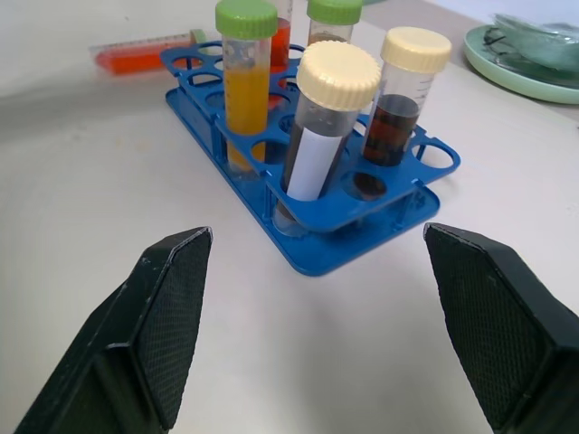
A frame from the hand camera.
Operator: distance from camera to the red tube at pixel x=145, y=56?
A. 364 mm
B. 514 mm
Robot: A
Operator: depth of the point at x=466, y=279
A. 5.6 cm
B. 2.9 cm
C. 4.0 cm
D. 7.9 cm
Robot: D
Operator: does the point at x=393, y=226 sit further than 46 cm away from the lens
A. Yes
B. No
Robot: B
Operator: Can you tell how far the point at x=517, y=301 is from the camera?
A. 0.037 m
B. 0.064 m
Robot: B
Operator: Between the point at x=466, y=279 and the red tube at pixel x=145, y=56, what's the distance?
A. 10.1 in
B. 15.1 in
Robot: B
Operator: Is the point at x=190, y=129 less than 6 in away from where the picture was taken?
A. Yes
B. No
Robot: B
